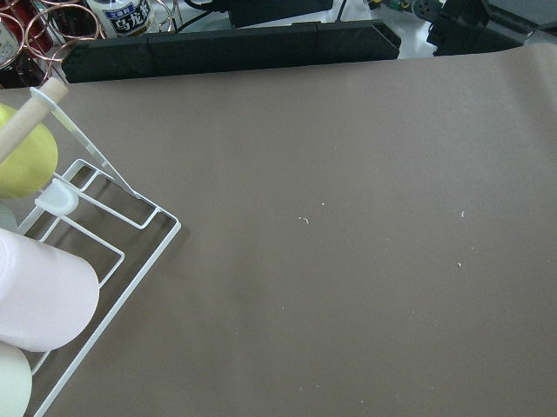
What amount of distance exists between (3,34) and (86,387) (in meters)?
0.394

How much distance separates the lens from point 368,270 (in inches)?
15.88

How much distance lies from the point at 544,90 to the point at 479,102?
0.085 m

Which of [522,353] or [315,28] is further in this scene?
[315,28]

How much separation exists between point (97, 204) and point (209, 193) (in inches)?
5.17

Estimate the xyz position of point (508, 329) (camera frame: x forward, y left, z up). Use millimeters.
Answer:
(386, -220, -114)

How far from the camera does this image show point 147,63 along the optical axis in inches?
18.17

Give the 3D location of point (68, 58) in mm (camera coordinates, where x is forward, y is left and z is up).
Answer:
(447, 233, 169)

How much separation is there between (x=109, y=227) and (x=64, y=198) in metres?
0.167

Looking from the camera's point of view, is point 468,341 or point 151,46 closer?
point 468,341

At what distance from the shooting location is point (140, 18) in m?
0.447

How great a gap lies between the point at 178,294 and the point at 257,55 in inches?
11.01

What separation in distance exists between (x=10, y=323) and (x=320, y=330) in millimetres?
249

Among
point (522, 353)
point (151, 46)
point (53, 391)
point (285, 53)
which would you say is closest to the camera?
point (53, 391)

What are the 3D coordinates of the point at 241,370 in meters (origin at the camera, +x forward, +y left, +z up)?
(0.369, 0.034, -0.146)

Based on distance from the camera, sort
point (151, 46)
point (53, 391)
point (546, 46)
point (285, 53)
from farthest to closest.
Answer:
point (546, 46) > point (285, 53) > point (151, 46) > point (53, 391)

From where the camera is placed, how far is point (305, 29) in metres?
0.444

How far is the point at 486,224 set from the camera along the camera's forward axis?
1.386 feet

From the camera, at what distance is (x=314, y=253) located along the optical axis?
0.408 meters

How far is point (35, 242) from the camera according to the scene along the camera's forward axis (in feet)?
0.873

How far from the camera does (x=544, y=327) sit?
387 millimetres

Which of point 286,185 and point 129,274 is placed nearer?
point 129,274

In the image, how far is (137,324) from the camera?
14.97 inches
